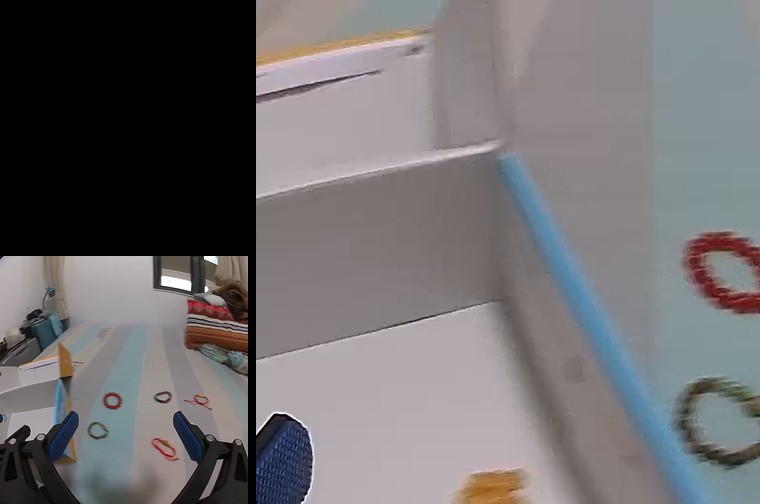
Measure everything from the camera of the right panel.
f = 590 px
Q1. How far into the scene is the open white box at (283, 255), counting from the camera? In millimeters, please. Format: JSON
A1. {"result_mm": 313}

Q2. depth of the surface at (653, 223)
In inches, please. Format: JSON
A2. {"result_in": 17.5}

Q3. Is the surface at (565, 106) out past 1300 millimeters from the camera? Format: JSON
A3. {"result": false}

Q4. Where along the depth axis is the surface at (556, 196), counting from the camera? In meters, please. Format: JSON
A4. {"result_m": 0.473}

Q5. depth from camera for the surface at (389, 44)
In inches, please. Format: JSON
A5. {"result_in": 19.8}

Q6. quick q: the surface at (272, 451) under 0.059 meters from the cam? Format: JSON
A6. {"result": false}

